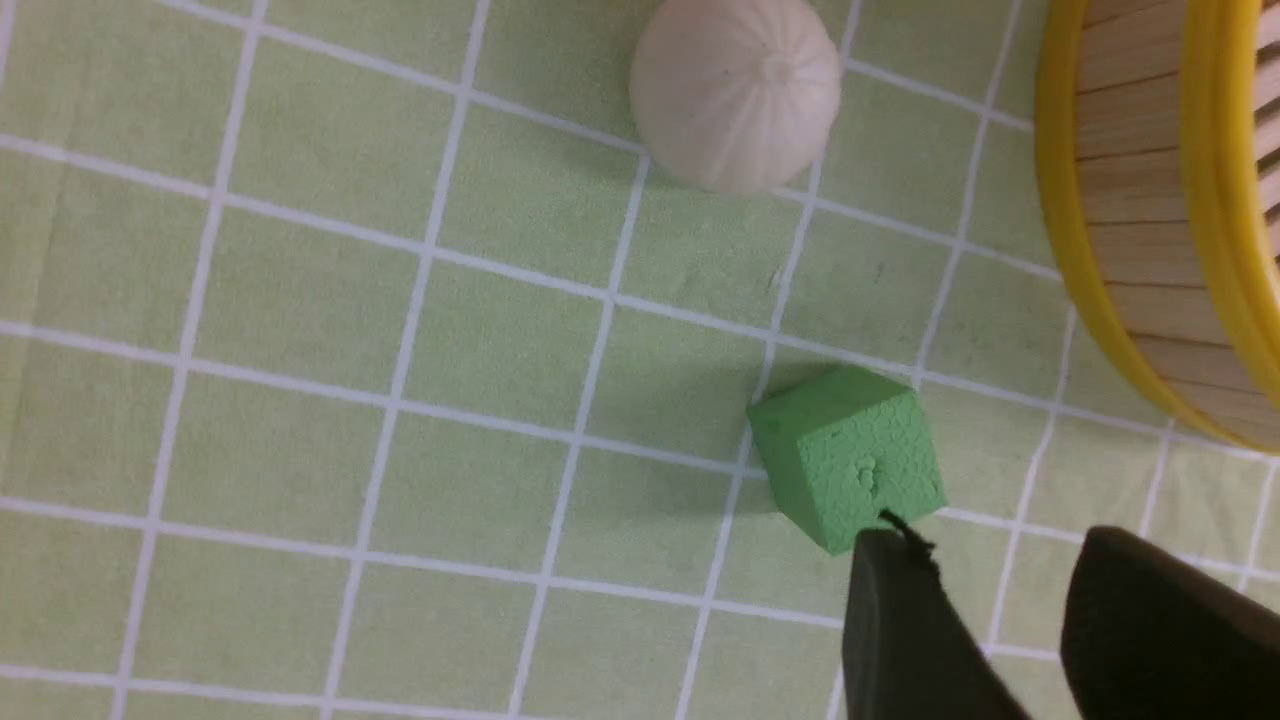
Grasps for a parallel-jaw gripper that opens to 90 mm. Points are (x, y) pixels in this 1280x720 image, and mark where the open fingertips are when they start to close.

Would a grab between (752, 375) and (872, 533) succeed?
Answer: Yes

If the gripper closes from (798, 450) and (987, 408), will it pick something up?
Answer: No

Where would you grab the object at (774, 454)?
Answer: [[782, 369], [868, 523]]

